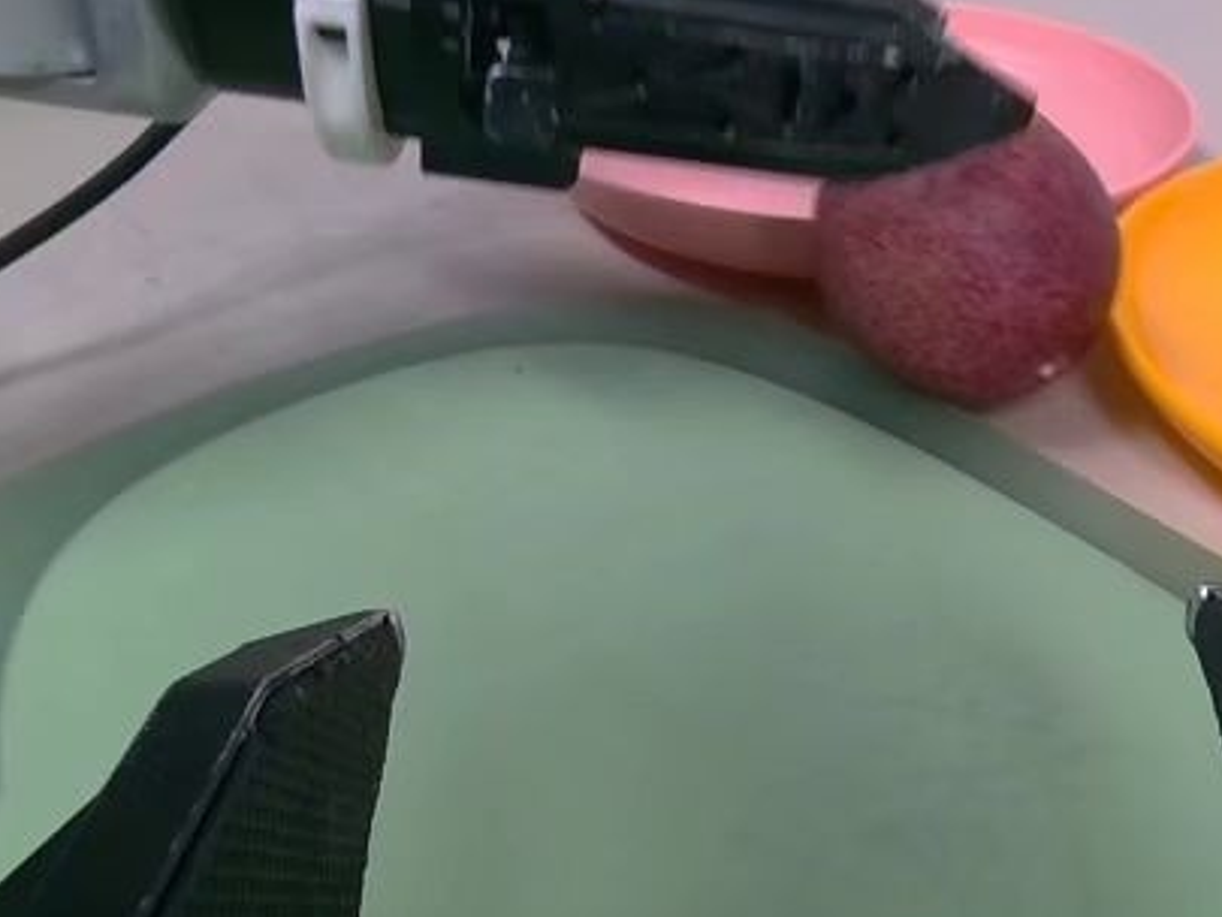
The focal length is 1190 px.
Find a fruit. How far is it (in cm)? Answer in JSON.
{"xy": [964, 266], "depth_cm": 23.0}
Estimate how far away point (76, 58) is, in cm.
19.2
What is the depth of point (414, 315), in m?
0.297
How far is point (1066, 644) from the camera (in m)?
0.199
